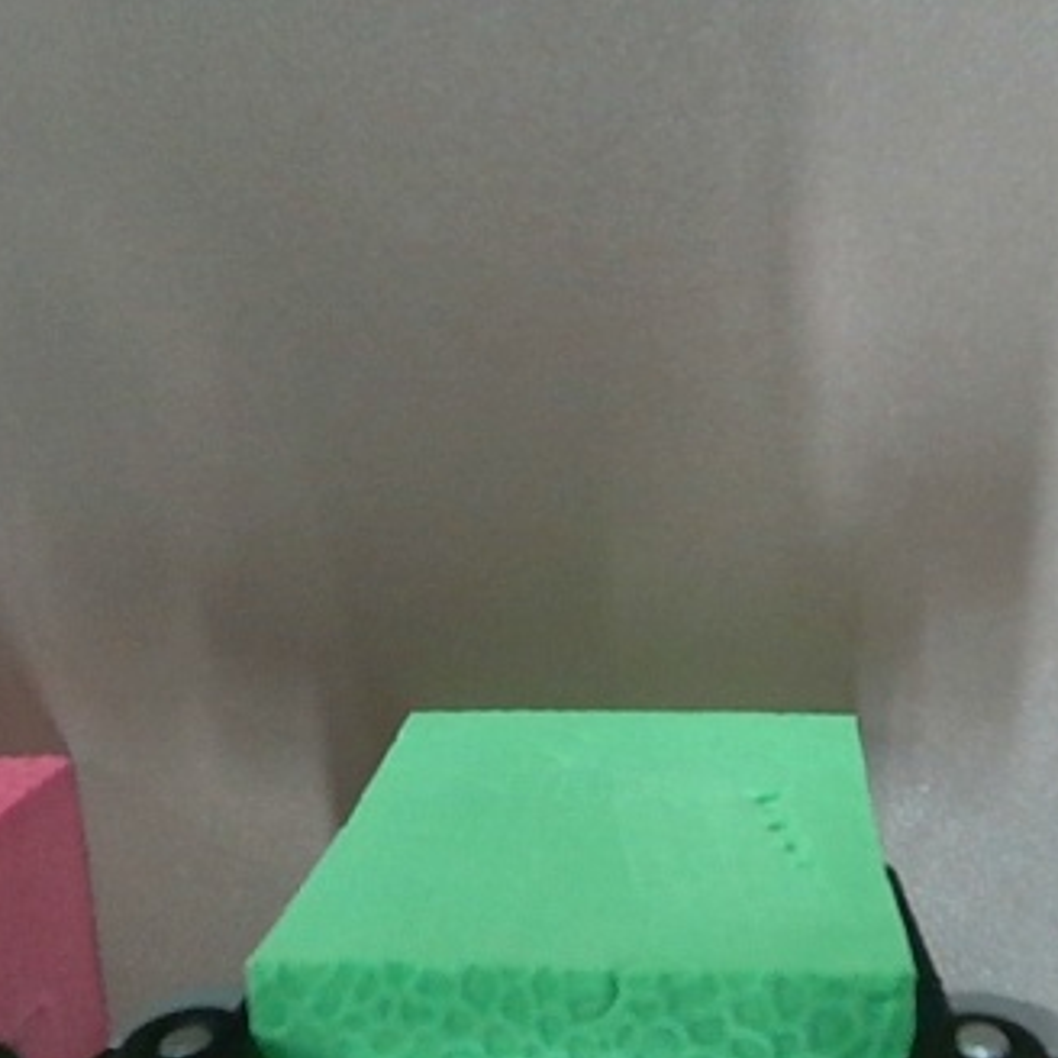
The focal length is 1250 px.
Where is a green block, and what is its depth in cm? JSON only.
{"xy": [582, 1001], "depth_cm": 10.4}
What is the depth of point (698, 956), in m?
0.106
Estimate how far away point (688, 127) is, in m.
0.150
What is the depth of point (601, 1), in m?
0.148
